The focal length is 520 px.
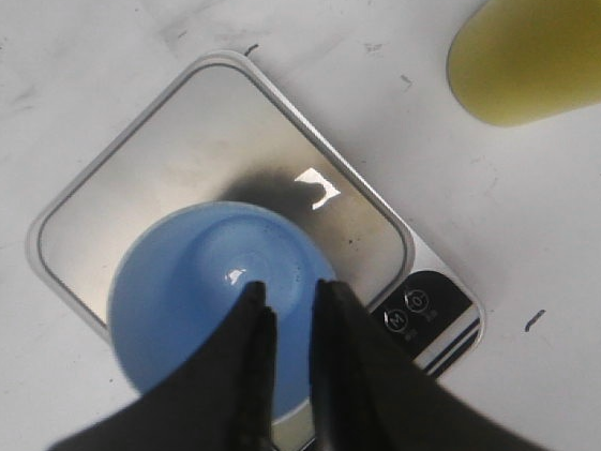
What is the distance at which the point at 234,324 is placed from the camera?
0.101 metres

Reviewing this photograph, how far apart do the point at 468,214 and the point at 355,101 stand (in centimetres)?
8.6

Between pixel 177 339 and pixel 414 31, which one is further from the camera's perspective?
pixel 414 31

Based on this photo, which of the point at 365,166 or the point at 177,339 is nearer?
the point at 177,339

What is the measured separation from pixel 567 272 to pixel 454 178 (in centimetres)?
7.8

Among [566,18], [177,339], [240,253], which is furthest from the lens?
[240,253]

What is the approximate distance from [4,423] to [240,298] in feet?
0.802

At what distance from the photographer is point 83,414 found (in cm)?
29.0

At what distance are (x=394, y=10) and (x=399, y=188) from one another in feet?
0.312

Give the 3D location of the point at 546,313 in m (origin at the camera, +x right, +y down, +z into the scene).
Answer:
(0.132, 0.047, 0.287)

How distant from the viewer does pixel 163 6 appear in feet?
0.906

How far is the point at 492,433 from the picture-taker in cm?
6.7

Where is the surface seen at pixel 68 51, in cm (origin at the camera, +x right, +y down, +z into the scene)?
(-12.4, -9.2, 27.7)

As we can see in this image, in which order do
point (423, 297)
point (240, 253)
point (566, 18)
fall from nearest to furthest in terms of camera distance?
point (566, 18) < point (240, 253) < point (423, 297)

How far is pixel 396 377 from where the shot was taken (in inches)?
3.18

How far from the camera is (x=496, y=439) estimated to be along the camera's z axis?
6.5 cm

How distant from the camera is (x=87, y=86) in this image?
0.278 m

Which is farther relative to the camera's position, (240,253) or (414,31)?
(414,31)

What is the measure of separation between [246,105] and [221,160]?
2.8cm

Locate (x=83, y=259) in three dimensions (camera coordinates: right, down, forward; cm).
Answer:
(-10.2, 1.6, 24.8)

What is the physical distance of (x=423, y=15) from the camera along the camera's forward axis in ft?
0.910

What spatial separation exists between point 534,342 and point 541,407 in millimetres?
35

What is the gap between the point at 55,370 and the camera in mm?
288
